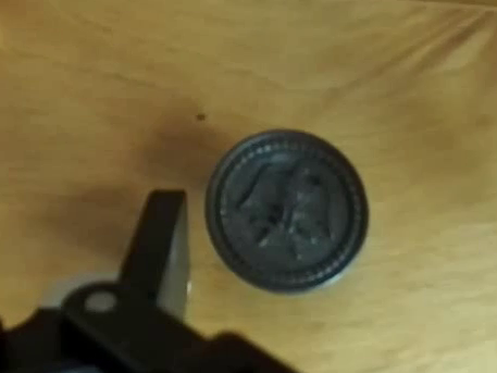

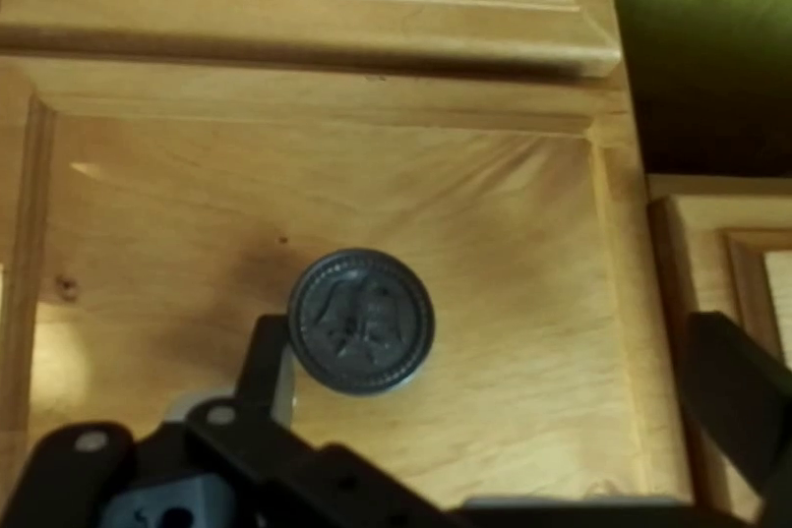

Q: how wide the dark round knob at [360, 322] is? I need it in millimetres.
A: 31 millimetres.
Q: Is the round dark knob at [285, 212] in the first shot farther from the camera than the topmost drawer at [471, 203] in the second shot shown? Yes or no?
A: No.
